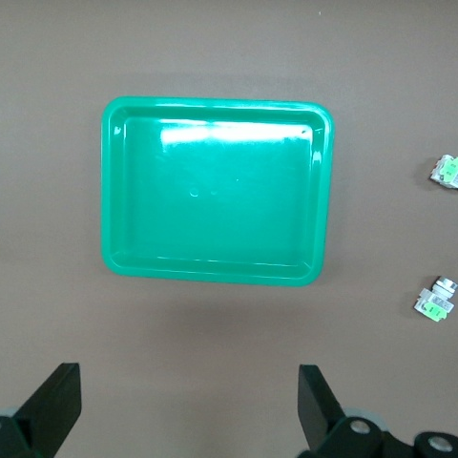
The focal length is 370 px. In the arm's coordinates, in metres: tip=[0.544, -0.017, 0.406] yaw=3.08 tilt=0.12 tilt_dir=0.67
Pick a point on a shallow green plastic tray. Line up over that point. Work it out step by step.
Shallow green plastic tray: pixel (216, 185)
Spot straight below the gripper: (230, 229)
Offset right in the picture ≈ -0.020 m
Offset up in the picture ≈ 0.068 m
Picture right, in the arm's axes = (cos(yaw), sin(yaw)) = (cos(3.08), sin(3.08)) = (-0.998, 0.062)
Picture up, in the arm's axes = (-sin(yaw), cos(yaw)) = (-0.062, -0.998)
Move = offset right * picture right + offset up * picture up = -0.020 * (-0.998, 0.062) + 0.068 * (-0.062, -0.998) = (0.016, -0.069) m
Goal = tip + move = (0.544, -0.017) + (0.016, -0.069) = (0.560, -0.086) m
Distance to move = sqrt(0.016^2 + (-0.069)^2) = 0.071 m
Lined up before the move (within 0.02 m)? 0.071 >= 0.02, so no
